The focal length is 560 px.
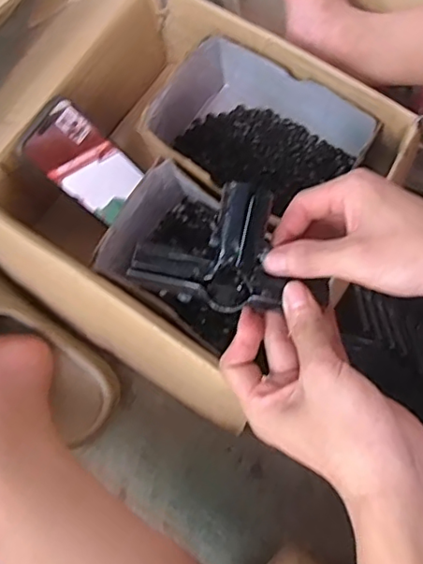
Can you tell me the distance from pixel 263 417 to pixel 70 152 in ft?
1.08

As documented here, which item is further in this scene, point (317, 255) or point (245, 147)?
point (245, 147)

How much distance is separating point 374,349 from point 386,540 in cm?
23.9

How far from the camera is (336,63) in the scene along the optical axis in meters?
0.56

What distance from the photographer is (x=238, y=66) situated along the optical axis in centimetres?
59.0

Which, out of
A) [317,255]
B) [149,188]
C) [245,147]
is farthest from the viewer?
[245,147]

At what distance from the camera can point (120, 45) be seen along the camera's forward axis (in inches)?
22.66

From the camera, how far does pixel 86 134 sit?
0.55m

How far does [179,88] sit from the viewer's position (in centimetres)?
57.3

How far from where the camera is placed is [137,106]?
644 mm

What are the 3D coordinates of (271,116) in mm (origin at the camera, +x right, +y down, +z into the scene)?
(71, -197, 631)

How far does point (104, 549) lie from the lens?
1.465 ft

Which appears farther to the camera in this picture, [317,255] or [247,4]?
[247,4]

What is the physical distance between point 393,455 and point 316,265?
0.367ft

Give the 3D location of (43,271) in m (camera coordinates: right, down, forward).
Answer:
(-0.145, -0.014, 0.515)

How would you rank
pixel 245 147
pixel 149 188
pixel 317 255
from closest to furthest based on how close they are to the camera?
pixel 317 255 < pixel 149 188 < pixel 245 147

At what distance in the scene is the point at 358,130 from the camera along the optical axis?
0.56m

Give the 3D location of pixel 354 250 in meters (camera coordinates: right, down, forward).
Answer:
(0.086, -0.020, 0.332)

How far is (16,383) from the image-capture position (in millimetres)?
519

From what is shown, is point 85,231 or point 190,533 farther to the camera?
point 85,231

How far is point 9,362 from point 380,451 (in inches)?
13.37

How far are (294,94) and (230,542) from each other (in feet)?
1.43

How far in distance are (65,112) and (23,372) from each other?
0.777ft
